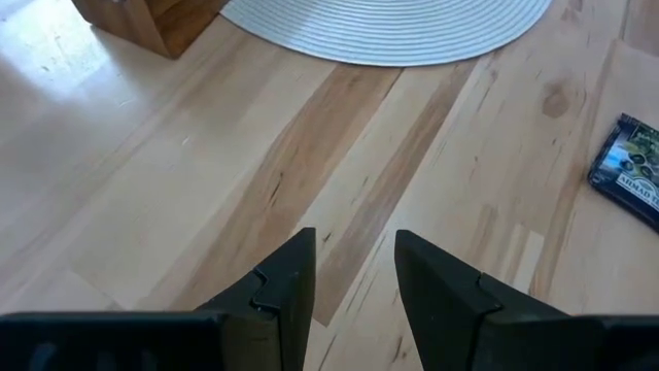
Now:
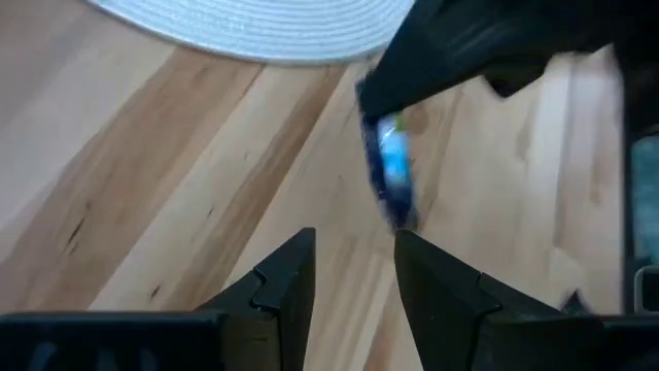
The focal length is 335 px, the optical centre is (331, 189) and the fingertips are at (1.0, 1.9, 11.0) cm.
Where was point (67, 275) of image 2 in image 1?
[269, 221]
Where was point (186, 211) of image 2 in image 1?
[347, 181]
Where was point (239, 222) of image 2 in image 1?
[387, 191]
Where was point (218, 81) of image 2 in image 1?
[366, 86]
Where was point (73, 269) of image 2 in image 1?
[273, 217]
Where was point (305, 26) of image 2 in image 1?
[434, 38]
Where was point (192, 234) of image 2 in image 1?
[351, 198]
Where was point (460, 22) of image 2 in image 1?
out of view
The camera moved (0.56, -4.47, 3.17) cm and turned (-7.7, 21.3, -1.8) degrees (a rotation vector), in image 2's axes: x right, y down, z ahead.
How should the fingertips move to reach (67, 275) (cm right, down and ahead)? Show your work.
In image 1: (269, 221)
Lens distortion: small
Without the rotation = (269, 221) rotated by (7.7, -21.3, 1.8) degrees = (123, 172)
Parallax in y = 172 − 275 = -103 px
Pixels from centre = 172 − 189 = -17 px
Depth = (focal length × move down − pixels from centre × move ahead) ÷ parallax = (335 × (-4.47) − (-17) × 3.17) ÷ (-103) = (-1497.45 − (-53.89)) ÷ (-103) = -1443.56 ÷ (-103) = 14.0 cm
Right of the camera ≈ -11.2 cm
Down from the camera ≈ 3.7 cm
Offset = (right, down, depth) − fingertips = (-11.2, 3.7, 14.0) − (1.0, 1.9, 11.0) = (-12.2, 1.8, 3.0) cm
Between the fingers? no
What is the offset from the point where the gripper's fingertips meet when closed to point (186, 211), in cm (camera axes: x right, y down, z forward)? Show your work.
In image 1: (347, 181)
Lens distortion: small
Without the rotation = (347, 181) rotated by (7.7, -21.3, 1.8) degrees = (219, 132)
Parallax in y = 132 − 211 = -79 px
Pixels from centre = 132 − 189 = -57 px
Depth = (focal length × move down − pixels from centre × move ahead) ÷ parallax = (335 × (-4.47) − (-57) × 3.17) ÷ (-79) = (-1497.45 − (-180.69)) ÷ (-79) = -1316.76 ÷ (-79) = 16.7 cm
Right of the camera = (x − centre x) × depth ÷ focal length = (186 − 331) × 16.7 ÷ 335 = -7.2 cm
Down from the camera = (y − centre y) × depth ÷ focal length = (211 − 189) × 16.7 ÷ 335 = 1.1 cm
Offset = (right, down, depth) − fingertips = (-7.2, 1.1, 16.7) − (1.0, 1.9, 11.0) = (-8.2, -0.8, 5.7) cm
Between the fingers? no
